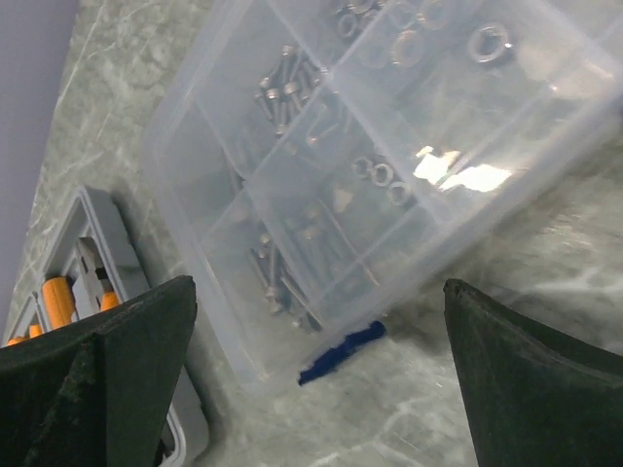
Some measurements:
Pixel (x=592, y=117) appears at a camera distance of 12.3 centimeters.
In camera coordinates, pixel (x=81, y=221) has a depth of 32.1 centimeters.
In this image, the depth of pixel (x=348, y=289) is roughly 18.3 centimeters.
